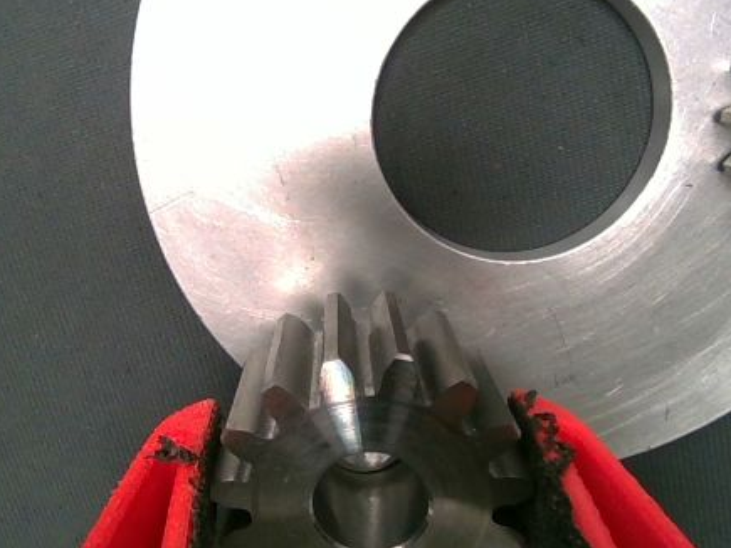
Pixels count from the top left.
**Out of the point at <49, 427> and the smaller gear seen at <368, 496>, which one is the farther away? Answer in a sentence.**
The point at <49, 427> is more distant.

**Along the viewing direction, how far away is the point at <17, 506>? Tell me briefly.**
14.2 cm, roughly.

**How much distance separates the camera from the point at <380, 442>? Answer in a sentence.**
Its depth is about 8.1 cm.

